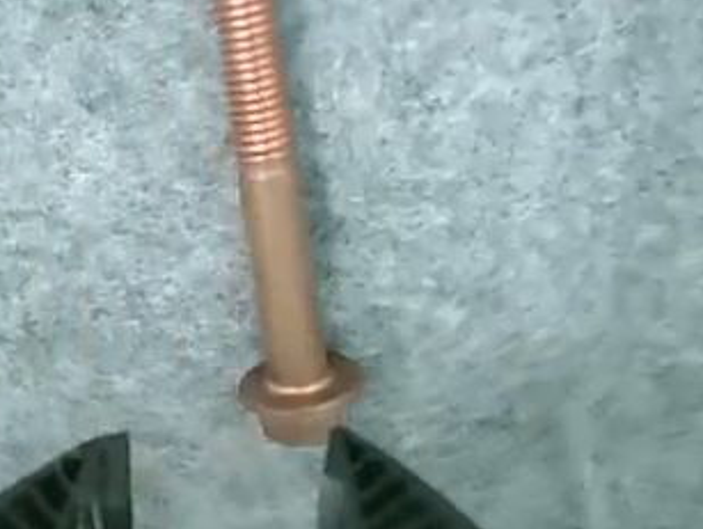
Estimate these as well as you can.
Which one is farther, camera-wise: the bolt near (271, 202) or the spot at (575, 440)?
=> The spot at (575, 440)
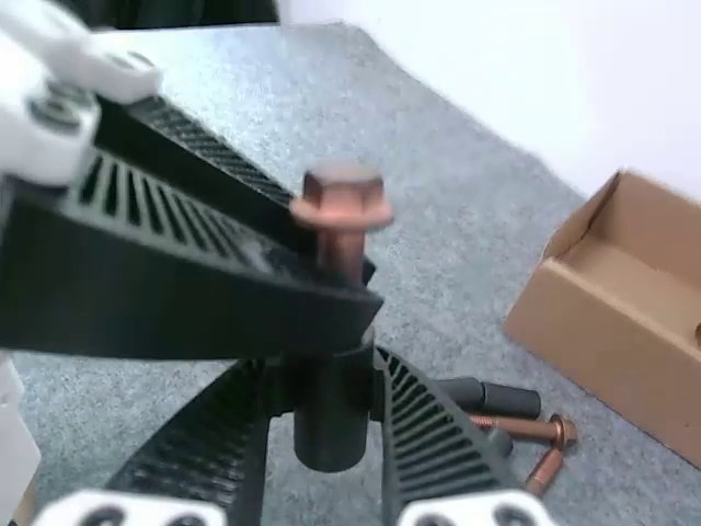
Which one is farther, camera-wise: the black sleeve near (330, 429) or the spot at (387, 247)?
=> The spot at (387, 247)
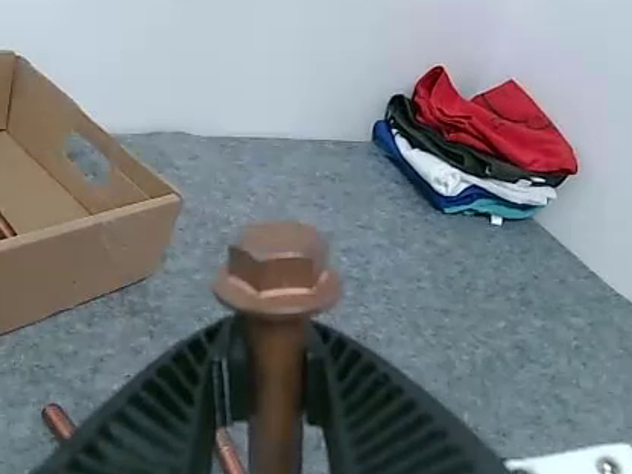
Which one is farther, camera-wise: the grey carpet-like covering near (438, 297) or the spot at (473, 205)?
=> The spot at (473, 205)
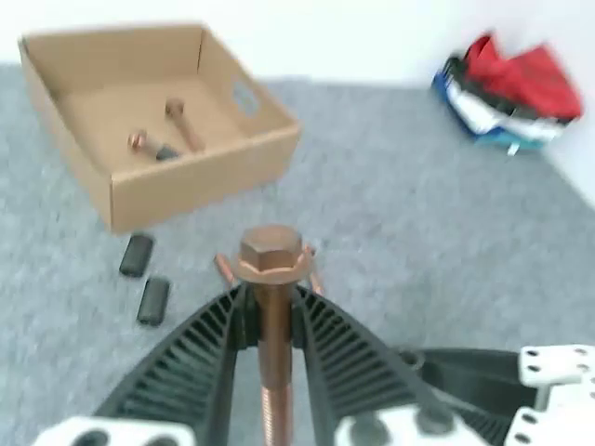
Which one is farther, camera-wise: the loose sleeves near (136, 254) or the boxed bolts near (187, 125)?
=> The boxed bolts
